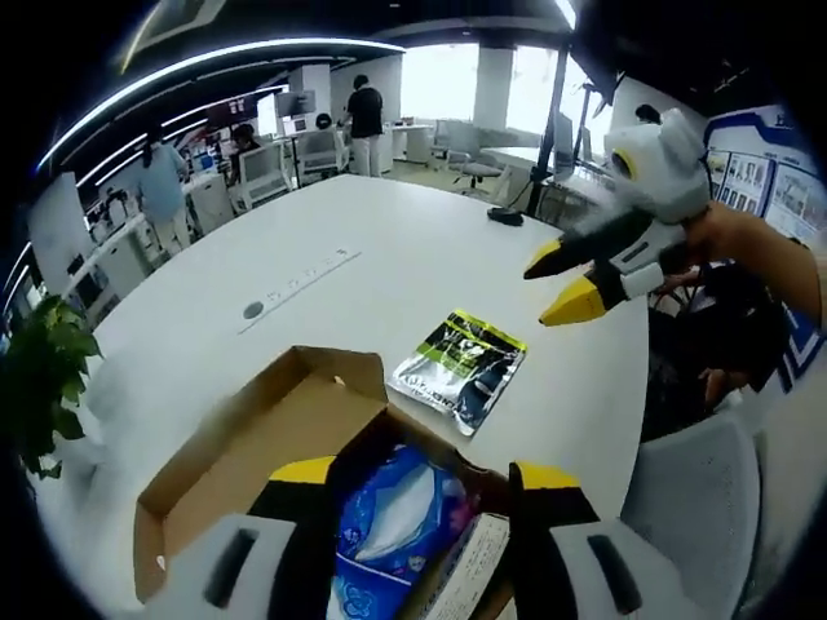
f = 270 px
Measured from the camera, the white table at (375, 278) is 45.4 centimetres away.
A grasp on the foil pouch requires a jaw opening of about 12.0 centimetres.
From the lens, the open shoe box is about 21.1 centimetres away.
